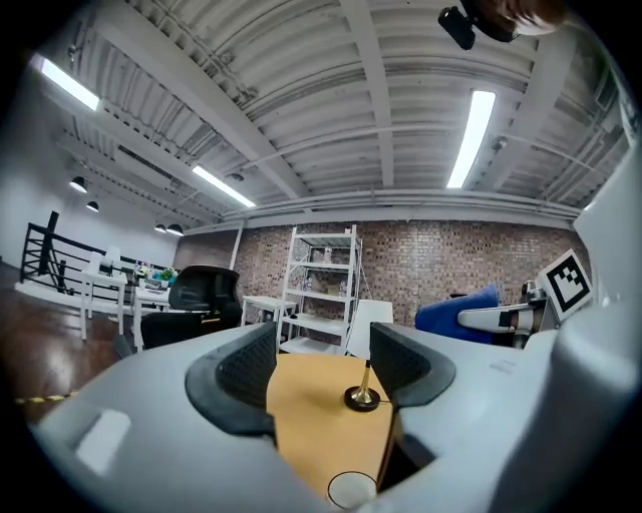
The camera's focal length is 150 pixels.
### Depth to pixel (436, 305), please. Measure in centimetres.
20.7

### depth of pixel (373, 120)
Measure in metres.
1.321

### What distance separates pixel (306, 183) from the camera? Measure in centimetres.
268.3

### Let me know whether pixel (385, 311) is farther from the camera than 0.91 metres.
No.

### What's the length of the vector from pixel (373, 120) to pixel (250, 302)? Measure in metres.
3.174

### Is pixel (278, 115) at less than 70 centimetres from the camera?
No.

